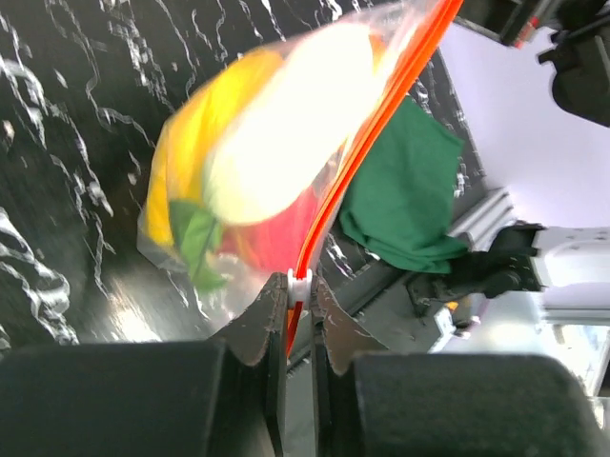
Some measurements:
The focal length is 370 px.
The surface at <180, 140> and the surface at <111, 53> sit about 17.3 cm from each other.
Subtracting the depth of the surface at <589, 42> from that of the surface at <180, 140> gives -5.3 cm.
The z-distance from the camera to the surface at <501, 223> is 74.4 cm.
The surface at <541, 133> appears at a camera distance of 69.1 cm.
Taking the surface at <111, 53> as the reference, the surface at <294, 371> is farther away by 6.4 cm.
